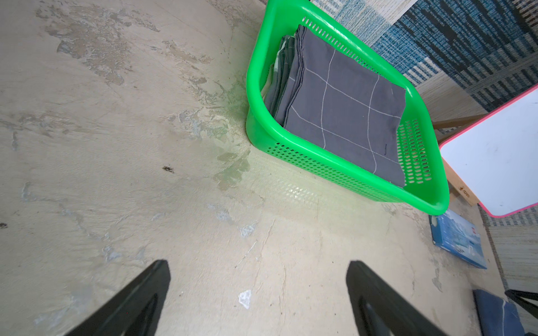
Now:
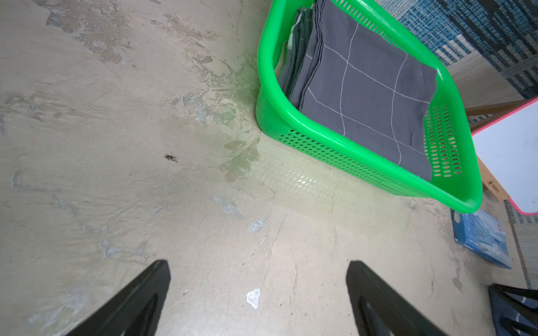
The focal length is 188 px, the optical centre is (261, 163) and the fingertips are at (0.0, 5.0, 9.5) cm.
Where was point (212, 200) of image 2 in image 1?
[206, 207]
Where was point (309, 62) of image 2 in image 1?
[292, 84]
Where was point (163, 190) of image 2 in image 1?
[161, 199]
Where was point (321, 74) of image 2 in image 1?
[303, 93]
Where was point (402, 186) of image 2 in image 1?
[379, 192]
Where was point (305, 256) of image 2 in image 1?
[293, 259]
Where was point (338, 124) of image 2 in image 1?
[319, 137]
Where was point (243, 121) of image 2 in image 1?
[234, 135]
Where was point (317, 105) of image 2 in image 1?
[300, 120]
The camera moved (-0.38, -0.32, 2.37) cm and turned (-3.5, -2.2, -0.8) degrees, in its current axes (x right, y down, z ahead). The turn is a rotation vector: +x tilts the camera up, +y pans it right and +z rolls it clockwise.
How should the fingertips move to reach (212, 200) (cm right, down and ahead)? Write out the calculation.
In image 1: (206, 207)
Lens distortion: small
Without the rotation = (206, 207) rotated by (3.5, 2.2, 0.8) degrees = (214, 194)
Disparity in y = 194 - 200 = -6 px, too small to triangulate
Estimated depth ~ 21.0 cm
Right of the camera ~ -5.4 cm
Down from the camera ~ 3.9 cm
From the fingertips = (right, down, depth) - fingertips = (-5.4, 3.9, 21.0) - (0.0, 5.0, 9.5) = (-5.4, -1.1, 11.5) cm
Would closing now pinch that exact spot? no
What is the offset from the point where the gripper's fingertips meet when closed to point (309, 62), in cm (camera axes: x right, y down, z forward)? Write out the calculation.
In image 1: (292, 84)
Lens distortion: small
Without the rotation = (292, 84) rotated by (3.5, 2.2, 0.8) degrees = (302, 70)
Disparity in y = 70 - 62 = 8 px, too small to triangulate
Estimated depth ~ 23.2 cm
Right of the camera ~ 5.9 cm
Down from the camera ~ -11.7 cm
From the fingertips = (right, down, depth) - fingertips = (5.9, -11.7, 23.2) - (0.0, 5.0, 9.5) = (5.9, -16.7, 13.7) cm
Would closing now pinch that exact spot? no
